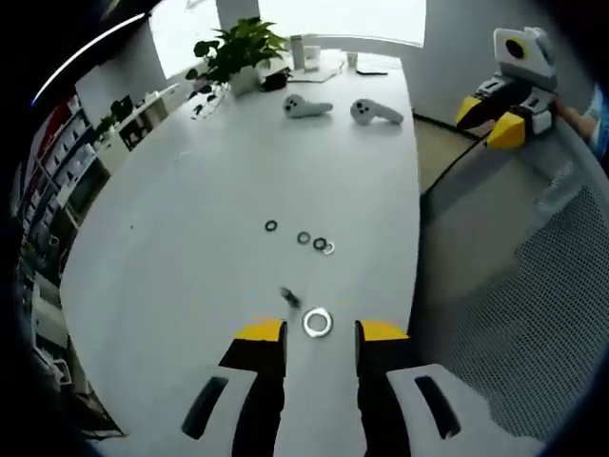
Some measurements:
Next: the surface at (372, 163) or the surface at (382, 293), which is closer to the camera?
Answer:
surface at (382, 293)
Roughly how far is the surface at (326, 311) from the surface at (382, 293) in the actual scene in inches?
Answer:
2.8
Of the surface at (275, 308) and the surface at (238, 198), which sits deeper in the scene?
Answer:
surface at (238, 198)
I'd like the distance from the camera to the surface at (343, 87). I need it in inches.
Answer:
23.7
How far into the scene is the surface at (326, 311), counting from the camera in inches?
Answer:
9.0
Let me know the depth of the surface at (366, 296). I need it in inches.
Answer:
9.2
